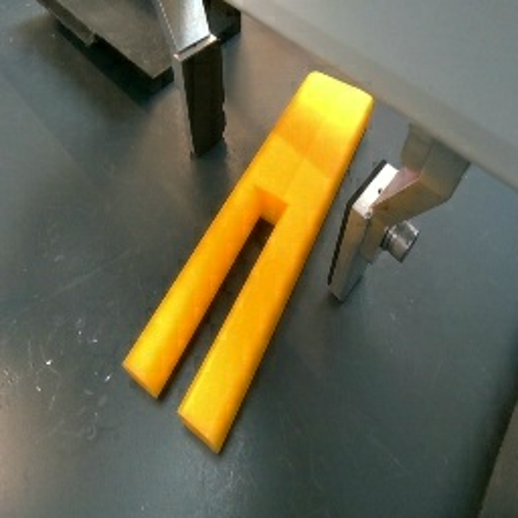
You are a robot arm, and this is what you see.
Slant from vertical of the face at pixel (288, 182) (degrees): 90
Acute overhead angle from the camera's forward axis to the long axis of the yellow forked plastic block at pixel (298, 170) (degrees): 29
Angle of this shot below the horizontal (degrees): 56
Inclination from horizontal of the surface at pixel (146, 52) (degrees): 0
